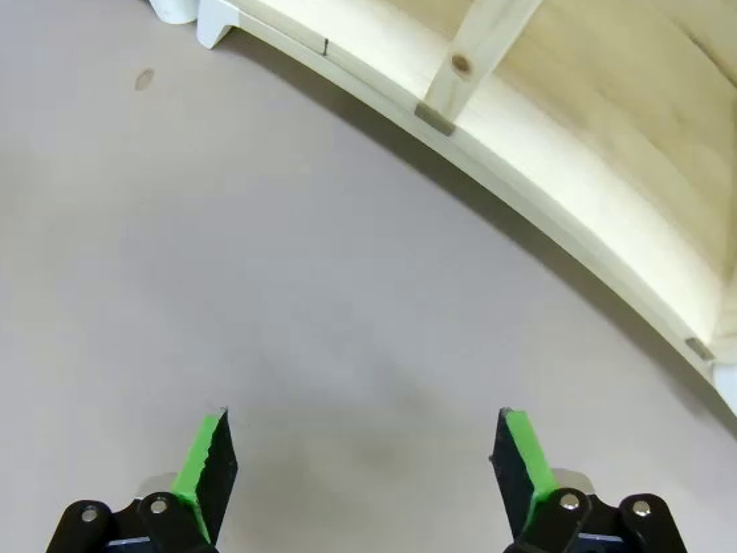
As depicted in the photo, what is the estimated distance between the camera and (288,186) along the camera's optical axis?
264 millimetres

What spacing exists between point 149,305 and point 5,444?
0.126 meters

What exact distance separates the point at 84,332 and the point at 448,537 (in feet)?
0.768

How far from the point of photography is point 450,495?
24.6cm

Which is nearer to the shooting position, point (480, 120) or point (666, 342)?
point (480, 120)

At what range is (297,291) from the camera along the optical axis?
0.833 feet

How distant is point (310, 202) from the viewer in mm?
264

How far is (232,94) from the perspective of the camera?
0.269m

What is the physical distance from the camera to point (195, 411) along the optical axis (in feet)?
0.766

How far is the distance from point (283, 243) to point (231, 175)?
0.050m

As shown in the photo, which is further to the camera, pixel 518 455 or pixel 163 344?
pixel 163 344

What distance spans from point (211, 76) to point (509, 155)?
185 mm

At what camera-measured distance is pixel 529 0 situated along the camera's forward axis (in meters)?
0.133

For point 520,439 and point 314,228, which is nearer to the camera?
point 520,439

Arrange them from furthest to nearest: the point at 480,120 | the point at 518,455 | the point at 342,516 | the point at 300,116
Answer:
the point at 300,116 > the point at 342,516 > the point at 480,120 > the point at 518,455

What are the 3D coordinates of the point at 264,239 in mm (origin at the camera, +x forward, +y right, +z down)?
(256, -56, -20)

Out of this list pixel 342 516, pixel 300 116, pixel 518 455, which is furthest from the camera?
pixel 300 116

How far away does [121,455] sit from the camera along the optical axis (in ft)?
0.727

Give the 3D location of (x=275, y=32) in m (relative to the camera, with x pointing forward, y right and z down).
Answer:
(0.226, -0.048, -0.128)

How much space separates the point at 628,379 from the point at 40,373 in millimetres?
359

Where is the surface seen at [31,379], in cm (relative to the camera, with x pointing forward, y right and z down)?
(21.9, -19.0, 5.7)

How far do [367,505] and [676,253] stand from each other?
0.213 meters

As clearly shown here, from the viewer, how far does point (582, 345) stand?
27.5cm
